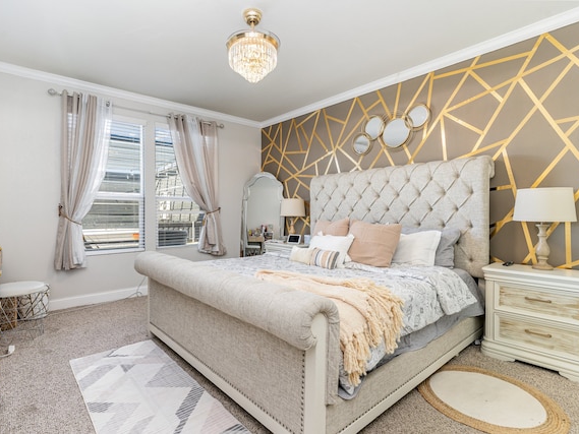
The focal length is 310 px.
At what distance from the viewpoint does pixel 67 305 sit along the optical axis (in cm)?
337

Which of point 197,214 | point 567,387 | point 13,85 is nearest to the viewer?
point 567,387

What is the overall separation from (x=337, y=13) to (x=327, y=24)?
0.15 m

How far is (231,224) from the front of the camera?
4.78 metres

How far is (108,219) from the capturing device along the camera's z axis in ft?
12.2

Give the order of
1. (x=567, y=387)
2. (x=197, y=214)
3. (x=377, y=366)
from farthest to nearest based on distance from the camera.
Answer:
(x=197, y=214)
(x=567, y=387)
(x=377, y=366)

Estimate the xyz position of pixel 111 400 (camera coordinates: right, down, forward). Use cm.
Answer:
(-104, 107, 176)

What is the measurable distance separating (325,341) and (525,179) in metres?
2.33

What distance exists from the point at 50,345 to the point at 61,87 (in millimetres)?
2678

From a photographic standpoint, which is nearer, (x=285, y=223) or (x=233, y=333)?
(x=233, y=333)

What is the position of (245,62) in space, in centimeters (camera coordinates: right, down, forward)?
(-31, -107, 212)

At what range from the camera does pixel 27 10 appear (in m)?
2.19

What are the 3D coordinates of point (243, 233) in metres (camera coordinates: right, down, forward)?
(-0.73, 0.26, 4.83)

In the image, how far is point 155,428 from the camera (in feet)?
5.07

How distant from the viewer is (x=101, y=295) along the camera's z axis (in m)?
3.59

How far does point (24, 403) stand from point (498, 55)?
4242 mm

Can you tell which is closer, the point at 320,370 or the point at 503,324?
the point at 320,370

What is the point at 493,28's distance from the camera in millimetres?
2529

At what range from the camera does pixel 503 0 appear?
7.19ft

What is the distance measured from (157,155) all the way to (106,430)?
3.33 metres

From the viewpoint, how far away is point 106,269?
144 inches

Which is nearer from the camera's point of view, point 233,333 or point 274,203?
point 233,333

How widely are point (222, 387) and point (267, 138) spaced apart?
4001 millimetres
